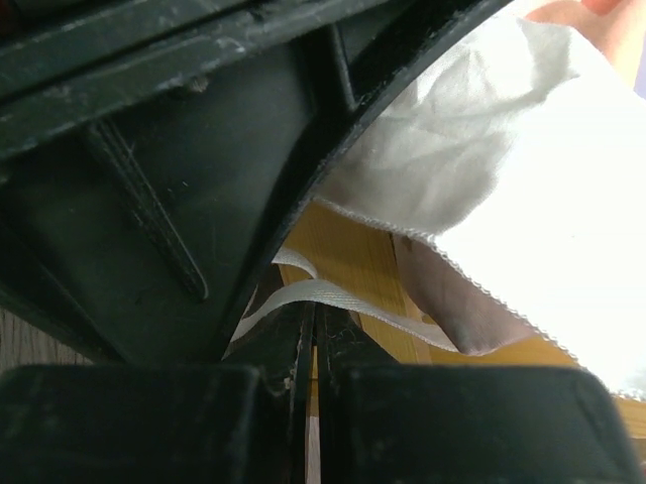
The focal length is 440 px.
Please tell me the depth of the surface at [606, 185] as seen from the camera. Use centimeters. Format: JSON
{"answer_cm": 8.6}
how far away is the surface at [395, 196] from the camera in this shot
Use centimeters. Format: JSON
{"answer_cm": 8.8}
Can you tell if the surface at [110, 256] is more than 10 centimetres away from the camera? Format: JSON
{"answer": false}
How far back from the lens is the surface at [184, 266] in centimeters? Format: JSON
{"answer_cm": 8.4}
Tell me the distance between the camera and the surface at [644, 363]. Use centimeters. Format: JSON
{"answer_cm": 7.9}
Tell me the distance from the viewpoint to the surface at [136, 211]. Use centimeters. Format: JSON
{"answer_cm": 7.2}
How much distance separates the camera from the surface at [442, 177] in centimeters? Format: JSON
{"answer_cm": 8.4}
